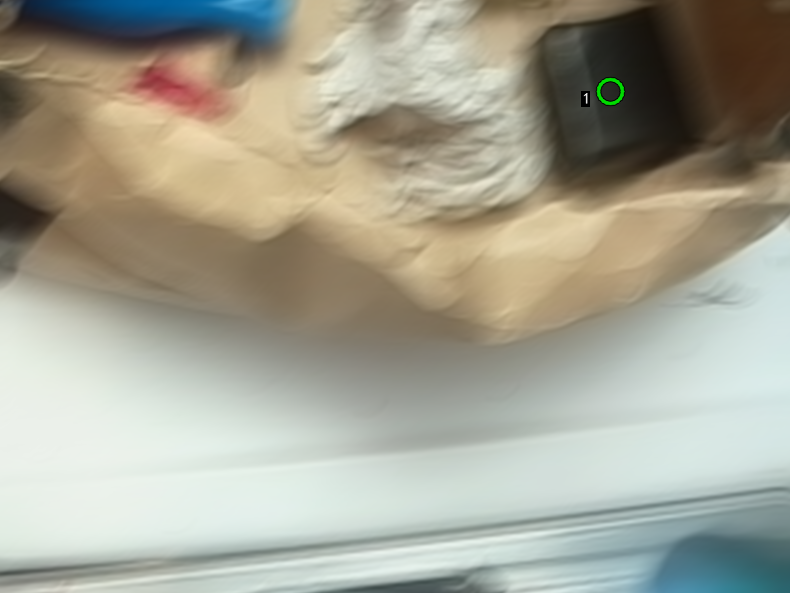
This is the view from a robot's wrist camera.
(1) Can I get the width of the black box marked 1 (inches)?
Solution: 2 in.
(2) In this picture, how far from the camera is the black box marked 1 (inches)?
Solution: 10 in.
